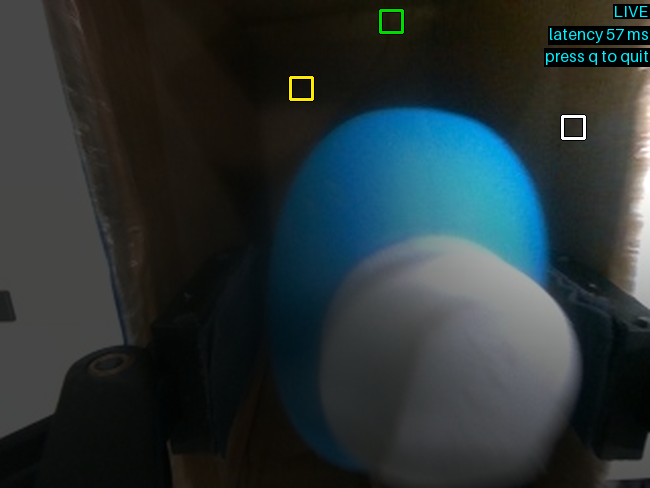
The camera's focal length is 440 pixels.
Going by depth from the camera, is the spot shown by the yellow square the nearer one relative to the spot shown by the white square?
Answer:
No
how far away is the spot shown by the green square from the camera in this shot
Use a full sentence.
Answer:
The distance from the camera to the spot shown by the green square is 21.7 cm.
